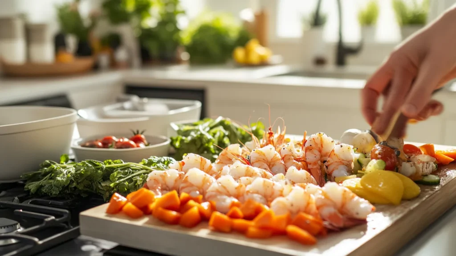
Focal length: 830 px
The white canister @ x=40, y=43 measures 8 centimetres across.
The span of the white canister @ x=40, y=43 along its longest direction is 13 centimetres.
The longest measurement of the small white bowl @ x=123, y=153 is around 16 centimetres.
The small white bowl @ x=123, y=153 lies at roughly 135 centimetres from the camera.
